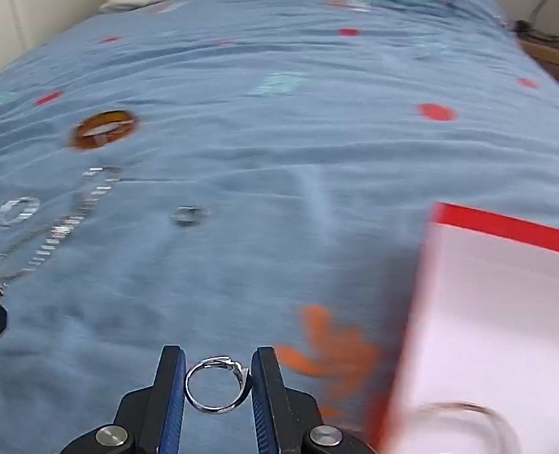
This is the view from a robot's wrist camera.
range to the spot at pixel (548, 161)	35.1 cm
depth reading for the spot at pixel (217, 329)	21.6 cm
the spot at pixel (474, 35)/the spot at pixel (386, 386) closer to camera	the spot at pixel (386, 386)
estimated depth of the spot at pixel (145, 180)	33.3 cm
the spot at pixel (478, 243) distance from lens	24.0 cm
